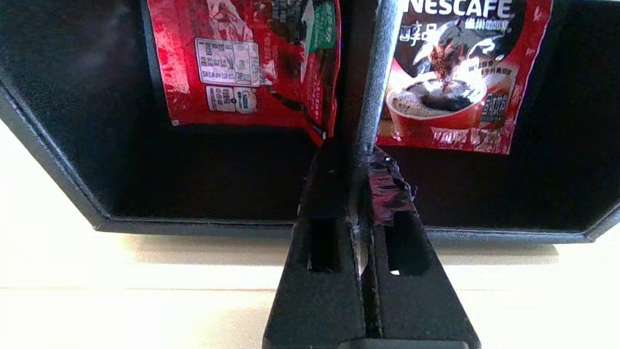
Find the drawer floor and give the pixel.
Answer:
(22, 256)

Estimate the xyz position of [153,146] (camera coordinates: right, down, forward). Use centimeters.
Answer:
(-7.4, -1.3, 18.0)

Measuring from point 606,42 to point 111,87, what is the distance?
196 mm

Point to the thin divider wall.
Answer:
(377, 66)

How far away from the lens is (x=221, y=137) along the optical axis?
189 millimetres

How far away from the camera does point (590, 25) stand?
6.18 inches

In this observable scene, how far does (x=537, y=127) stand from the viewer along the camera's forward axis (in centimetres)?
18.6

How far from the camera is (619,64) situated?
14.5cm

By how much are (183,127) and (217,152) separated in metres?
0.023

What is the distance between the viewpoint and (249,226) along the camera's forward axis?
0.519 ft

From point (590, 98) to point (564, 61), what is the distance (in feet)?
0.071

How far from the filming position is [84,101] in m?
0.135

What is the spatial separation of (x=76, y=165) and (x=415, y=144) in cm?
15.0

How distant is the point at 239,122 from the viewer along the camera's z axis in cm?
19.1

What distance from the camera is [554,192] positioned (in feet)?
0.582

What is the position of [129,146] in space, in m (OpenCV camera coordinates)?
(-0.077, -0.012, 0.164)
